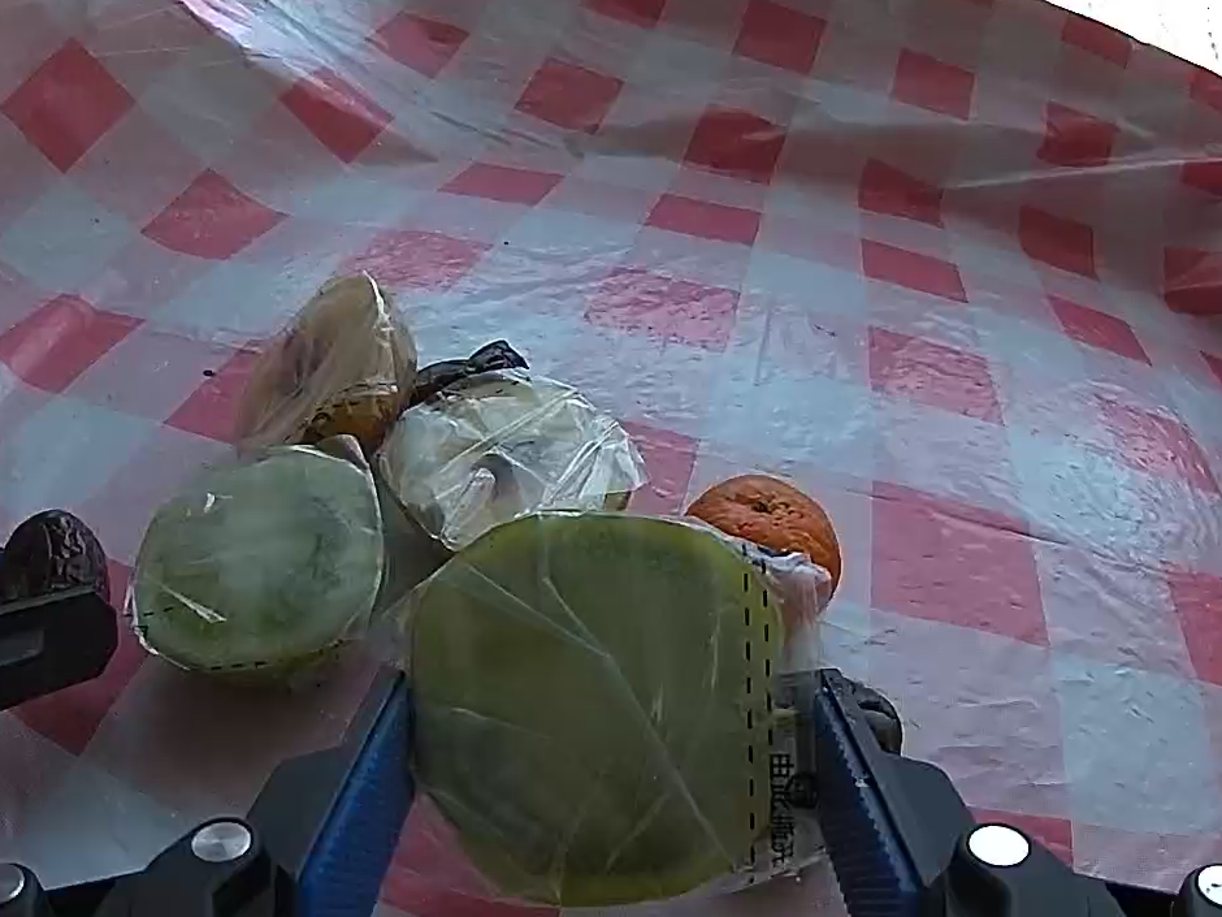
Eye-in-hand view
How wide do my fingers need to spread to hold the plastic-wrapped green cabbage at pixel <596, 727>?
A) 0.032 meters B) 0.019 meters C) 0.052 meters
Answer:
C) 0.052 meters
Not the pixel distance, the real one: how far is the plastic-wrapped green cabbage at pixel <596, 727> from the red-and-white checked cloth at pixel <1217, 468>?
A) 0.478 meters B) 0.327 meters C) 0.700 meters D) 1.024 meters
Answer:
B) 0.327 meters
Which is nearest the camera out of the plastic-wrapped green cabbage at pixel <596, 727> and the red-and-white checked cloth?
A) the plastic-wrapped green cabbage B) the red-and-white checked cloth
Answer:
A) the plastic-wrapped green cabbage
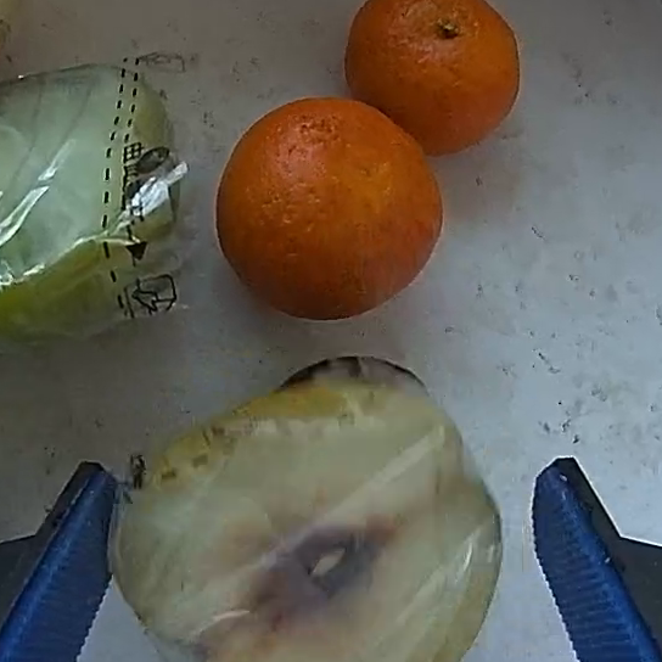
How wide do my fingers need to spread to hold the orange at pixel <330, 198>?
A) 0.069 meters B) 0.041 meters
Answer:
B) 0.041 meters
